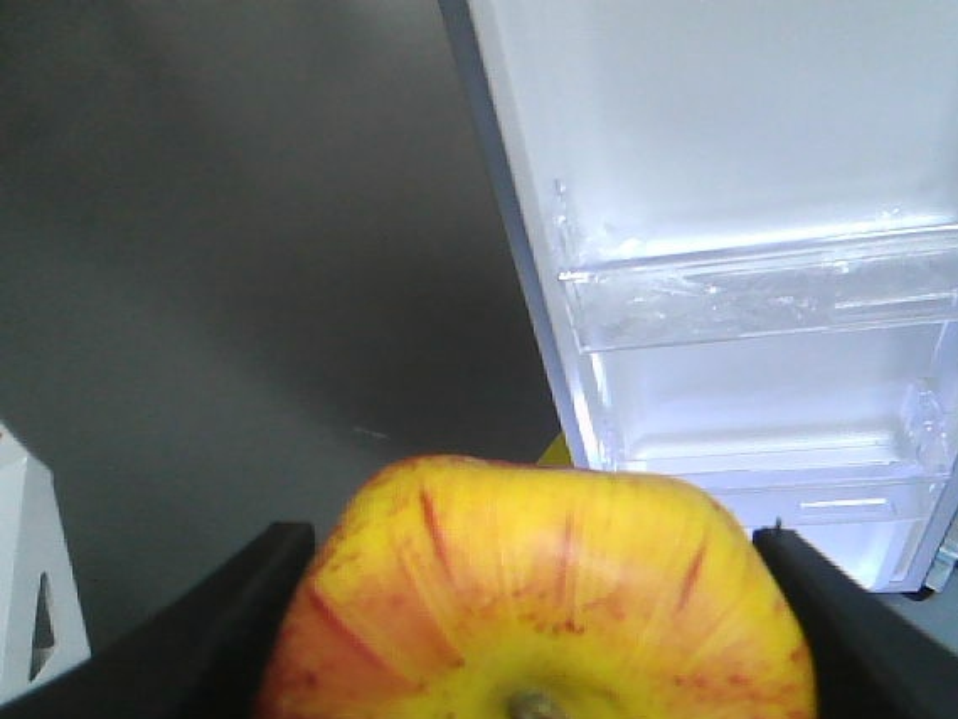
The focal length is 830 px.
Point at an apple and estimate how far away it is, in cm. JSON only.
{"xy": [510, 635], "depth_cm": 9.0}
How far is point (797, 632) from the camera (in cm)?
9.7
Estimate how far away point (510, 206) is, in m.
0.518
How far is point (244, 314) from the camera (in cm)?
160.3
